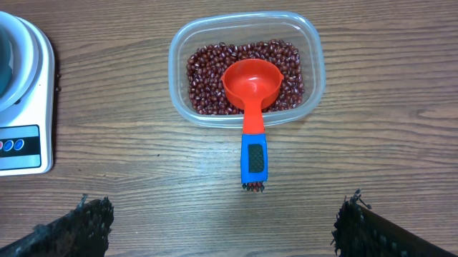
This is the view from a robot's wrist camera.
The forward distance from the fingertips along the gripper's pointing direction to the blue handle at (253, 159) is 9.9 cm.
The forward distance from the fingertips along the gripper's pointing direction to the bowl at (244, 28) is 20.5 cm.
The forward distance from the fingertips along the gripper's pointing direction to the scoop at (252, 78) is 21.2 cm.
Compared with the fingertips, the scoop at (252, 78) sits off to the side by 2.9 cm to the right.
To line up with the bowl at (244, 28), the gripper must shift right.
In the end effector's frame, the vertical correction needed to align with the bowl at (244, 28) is 6.5 cm up.
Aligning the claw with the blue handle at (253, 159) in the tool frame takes 2.2 cm to the right and 3.7 cm down.
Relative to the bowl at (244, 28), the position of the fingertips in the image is lower.
